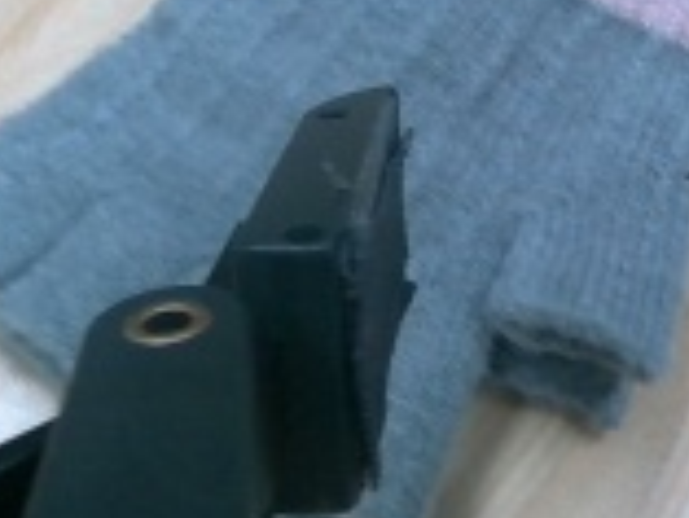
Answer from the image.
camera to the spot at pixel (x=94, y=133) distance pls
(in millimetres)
Estimated at 174 millimetres.
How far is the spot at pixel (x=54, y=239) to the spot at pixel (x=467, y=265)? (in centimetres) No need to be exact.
Straight line: 7 centimetres.
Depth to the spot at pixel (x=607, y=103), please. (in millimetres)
The spot at pixel (x=607, y=103) sits about 161 millimetres away.
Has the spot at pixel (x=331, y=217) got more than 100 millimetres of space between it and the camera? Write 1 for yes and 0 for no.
0
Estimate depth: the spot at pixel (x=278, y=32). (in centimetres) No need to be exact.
18 centimetres.
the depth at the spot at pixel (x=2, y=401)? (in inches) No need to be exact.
Close to 6 inches.
